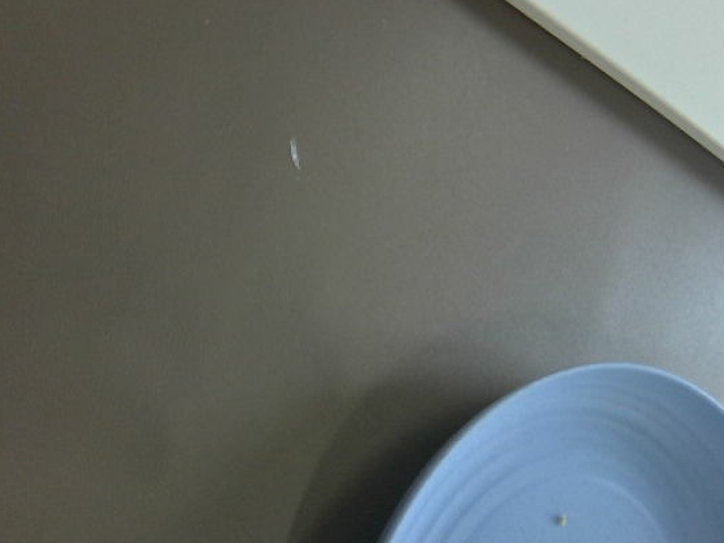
Q: Work out how far the surface at (x=119, y=41) is from the camera's viewpoint.
A: The camera depth at the surface at (x=119, y=41) is 8.0 inches.
Q: Please report the distance between the lens and the surface at (x=169, y=373).
A: From the lens, the surface at (x=169, y=373) is about 7.8 inches away.
Q: The surface at (x=77, y=6) vs the surface at (x=716, y=523), which is nearer the lens?
A: The nearer to the camera, of the surface at (x=77, y=6) and the surface at (x=716, y=523), is the surface at (x=77, y=6).
Q: Can you tell how far the surface at (x=179, y=345) is from the camera?
A: From where the picture was taken, the surface at (x=179, y=345) is about 7.9 inches away.
Q: What's the depth of the surface at (x=58, y=498) in this frame?
A: The surface at (x=58, y=498) is at a depth of 7.2 inches.
